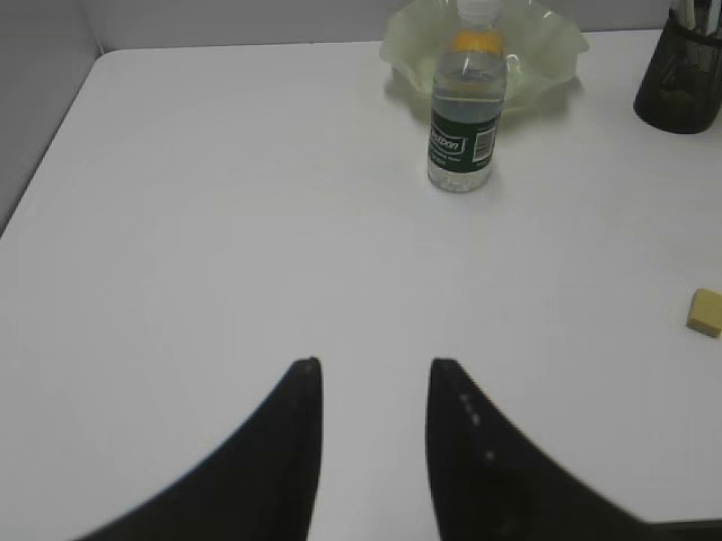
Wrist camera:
Operator: How far across, left or right, is the bottle at pixel (x=469, y=79) from the jaws?
Robot: Right by 79 mm
Operator: How far across, left or right, is the yellow eraser at pixel (x=705, y=312) from the jaws?
Robot: Right by 243 mm
Operator: camera to the yellow eraser at pixel (x=705, y=312) distance pls
Robot: 402 mm
Operator: Tell me how much farther the gripper must advance to line up with the bottle at pixel (x=469, y=79).
Robot: 345 mm
